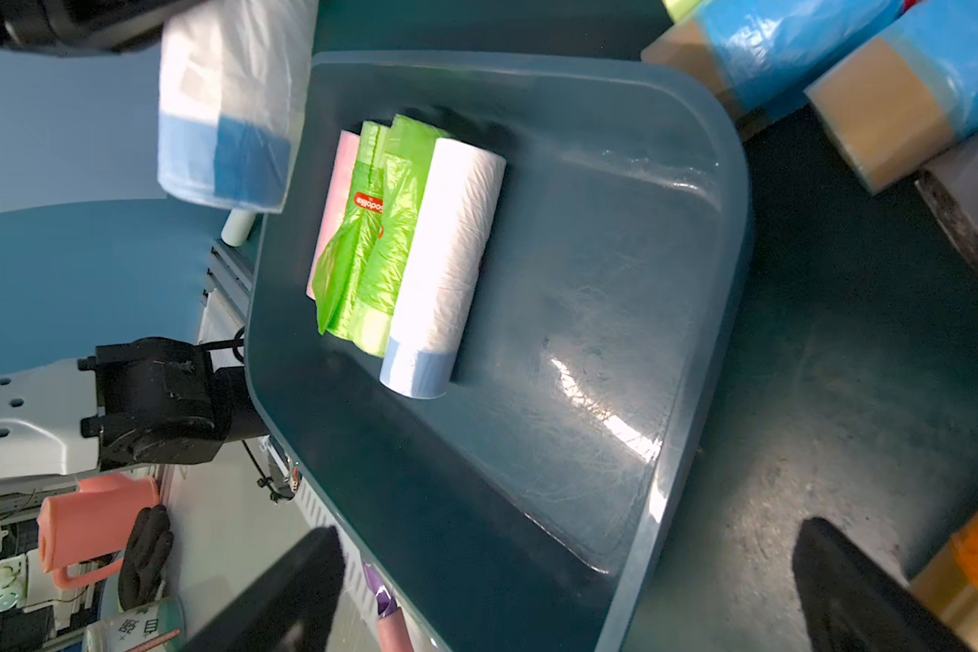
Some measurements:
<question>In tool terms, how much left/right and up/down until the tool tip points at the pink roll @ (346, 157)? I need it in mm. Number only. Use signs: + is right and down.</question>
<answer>[-160, -22]</answer>
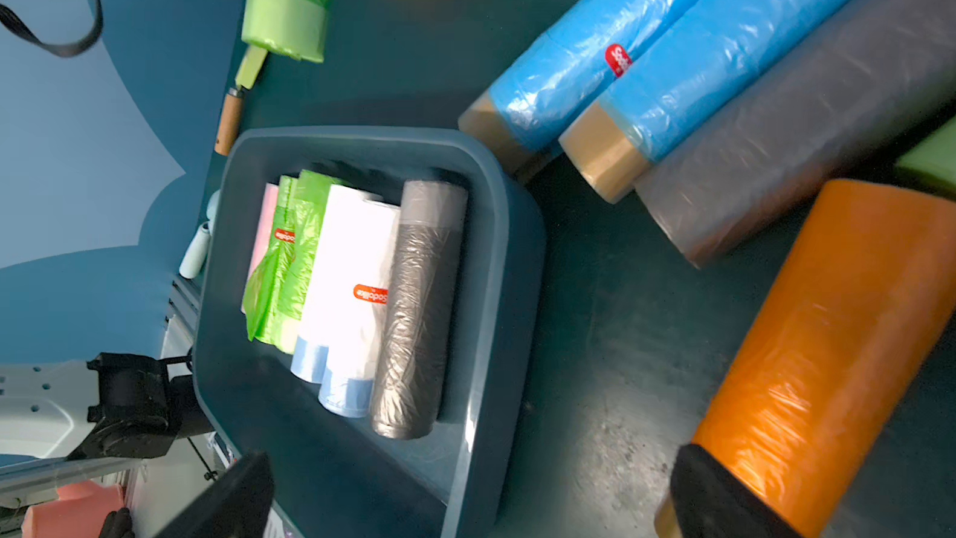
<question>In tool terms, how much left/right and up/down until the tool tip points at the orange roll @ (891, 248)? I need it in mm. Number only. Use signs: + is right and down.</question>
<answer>[134, -31]</answer>
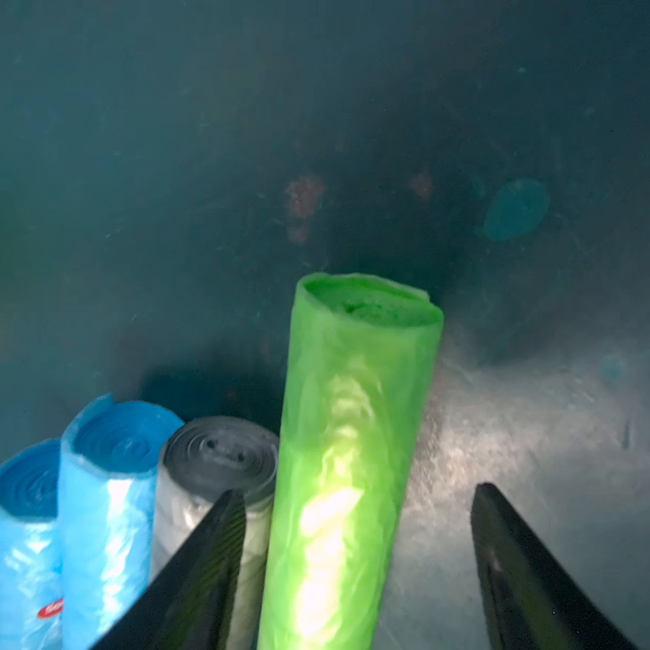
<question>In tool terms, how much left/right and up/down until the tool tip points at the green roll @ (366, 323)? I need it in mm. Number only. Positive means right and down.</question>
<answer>[1, -46]</answer>
